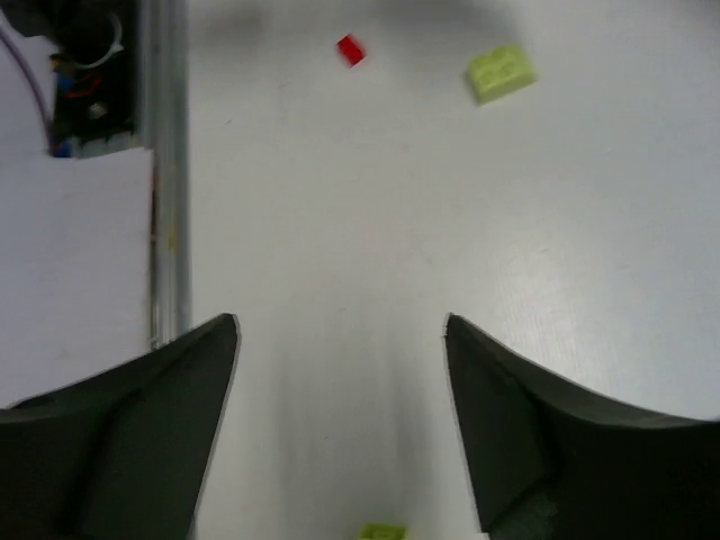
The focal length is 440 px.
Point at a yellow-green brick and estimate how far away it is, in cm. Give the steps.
Pixel: (501, 72)
Edges: (472, 84), (528, 59)
Size in pixels = √((528 - 472)² + (84 - 59)²) = 61 px
Actual size ≈ 4.8 cm
Depth = focal length · actual size / size in pixels = 440 · 4.8 / 61 = 34.6 cm
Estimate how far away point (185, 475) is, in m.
0.106
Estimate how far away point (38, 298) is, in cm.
41.9
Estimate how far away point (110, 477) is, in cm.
7.4
